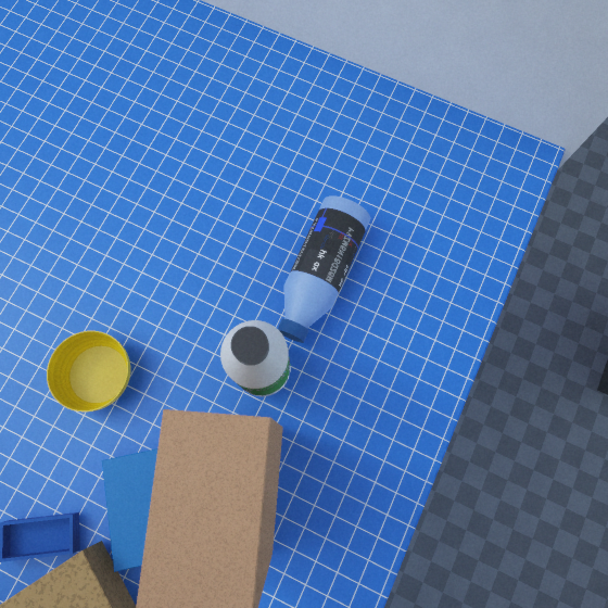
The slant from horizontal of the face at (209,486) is 0°.
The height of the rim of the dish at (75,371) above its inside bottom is 30 mm.
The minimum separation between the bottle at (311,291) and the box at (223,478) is 85 mm.
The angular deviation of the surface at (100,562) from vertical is 0°.
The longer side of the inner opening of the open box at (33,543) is 62 mm.
